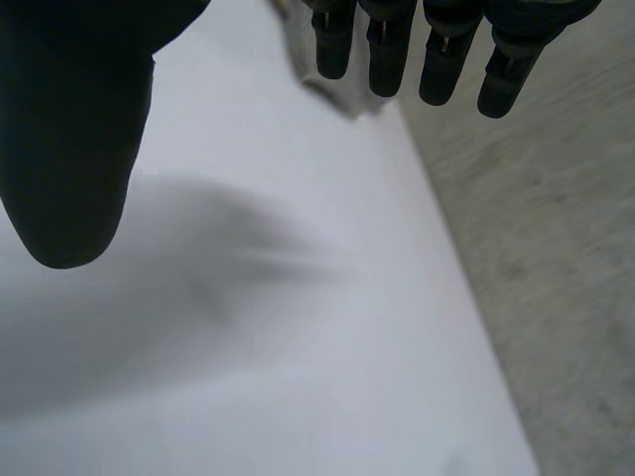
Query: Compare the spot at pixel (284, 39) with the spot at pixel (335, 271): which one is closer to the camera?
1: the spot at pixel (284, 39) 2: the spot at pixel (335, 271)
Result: 2
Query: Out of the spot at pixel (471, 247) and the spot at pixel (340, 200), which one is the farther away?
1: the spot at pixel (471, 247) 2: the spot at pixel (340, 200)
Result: 1
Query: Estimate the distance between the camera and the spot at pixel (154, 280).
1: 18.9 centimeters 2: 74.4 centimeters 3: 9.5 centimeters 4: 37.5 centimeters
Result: 1
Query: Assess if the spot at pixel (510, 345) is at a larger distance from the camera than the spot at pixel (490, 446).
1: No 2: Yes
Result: 2
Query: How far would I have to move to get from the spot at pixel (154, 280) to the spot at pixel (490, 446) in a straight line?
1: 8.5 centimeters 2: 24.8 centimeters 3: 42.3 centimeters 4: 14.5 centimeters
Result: 3
